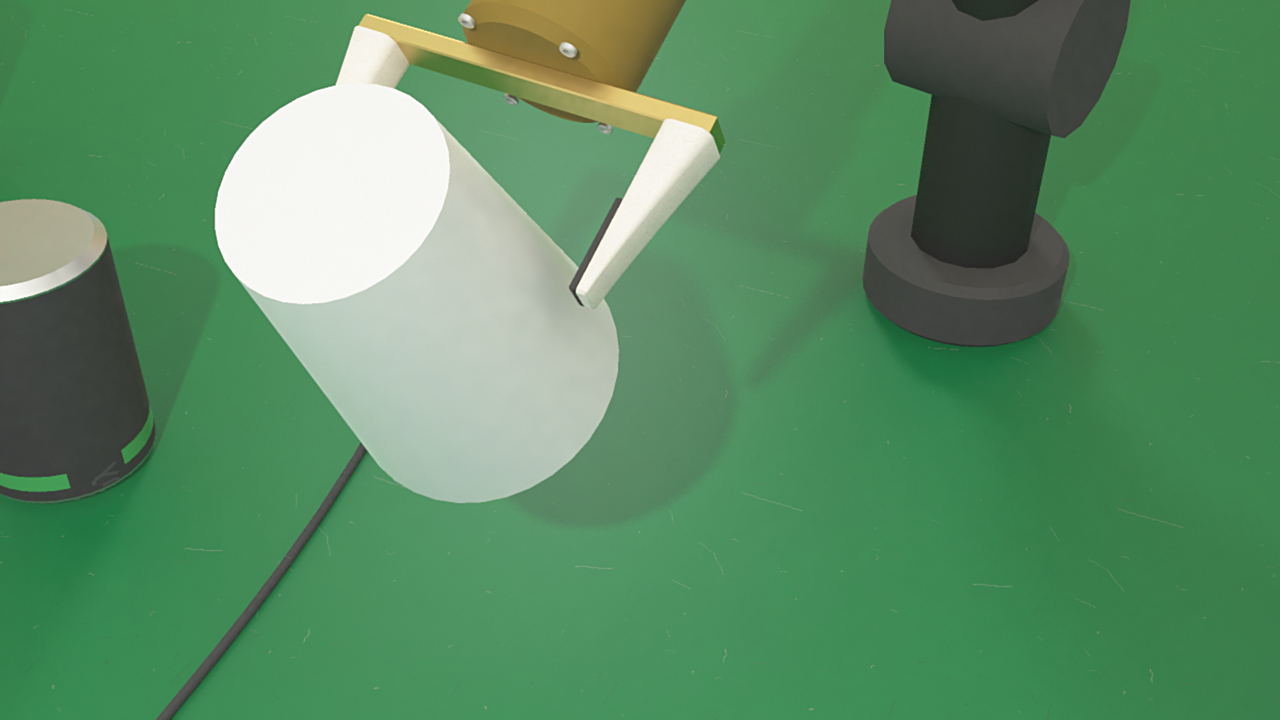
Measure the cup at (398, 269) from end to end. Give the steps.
True size ≈ 13.2 cm
Edge pixels: (272, 116), (560, 466)
Size in the image = sqrt((560 - 272)^2 + (466 - 116)^2) = 453 px
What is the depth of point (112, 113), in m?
0.885
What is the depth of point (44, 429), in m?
0.573
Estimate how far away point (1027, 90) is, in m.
0.613
